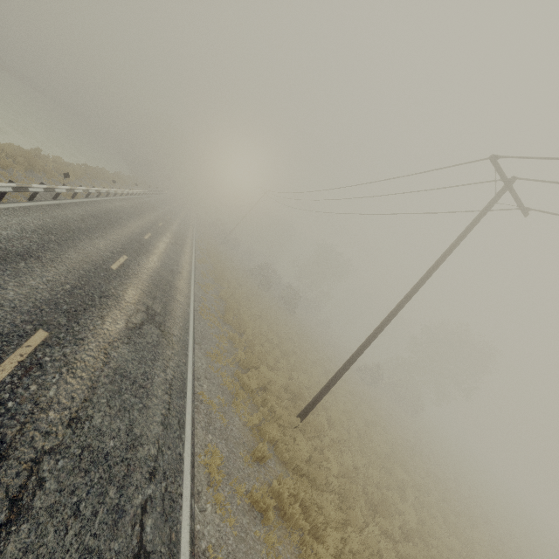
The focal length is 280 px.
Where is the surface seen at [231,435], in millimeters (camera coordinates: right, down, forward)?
(-1315, 4306, 7719)

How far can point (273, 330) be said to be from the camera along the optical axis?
2053cm

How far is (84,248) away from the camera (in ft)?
33.8

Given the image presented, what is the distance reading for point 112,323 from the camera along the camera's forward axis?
7.66m

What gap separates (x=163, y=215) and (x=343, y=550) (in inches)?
1221

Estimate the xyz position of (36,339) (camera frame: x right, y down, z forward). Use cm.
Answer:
(-477, 117, 548)

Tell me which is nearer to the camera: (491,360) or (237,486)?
(237,486)

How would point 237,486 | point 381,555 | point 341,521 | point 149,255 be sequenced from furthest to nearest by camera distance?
point 149,255
point 381,555
point 341,521
point 237,486

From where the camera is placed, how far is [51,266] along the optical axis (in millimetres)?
7883

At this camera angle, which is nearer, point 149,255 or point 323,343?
point 149,255

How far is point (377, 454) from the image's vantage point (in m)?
13.8

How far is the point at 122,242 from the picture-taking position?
1381 centimetres

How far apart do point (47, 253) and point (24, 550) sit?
7.64 meters

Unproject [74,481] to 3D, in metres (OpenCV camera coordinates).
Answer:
(-2.91, 2.87, 3.96)

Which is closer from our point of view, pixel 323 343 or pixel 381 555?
pixel 381 555

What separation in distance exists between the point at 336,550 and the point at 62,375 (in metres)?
6.99

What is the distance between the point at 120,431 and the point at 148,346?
3.12 meters

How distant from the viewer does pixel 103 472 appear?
4344 millimetres

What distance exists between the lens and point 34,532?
3.25 meters

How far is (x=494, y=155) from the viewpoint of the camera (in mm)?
9594

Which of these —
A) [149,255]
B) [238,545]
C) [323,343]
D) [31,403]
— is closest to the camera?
[31,403]
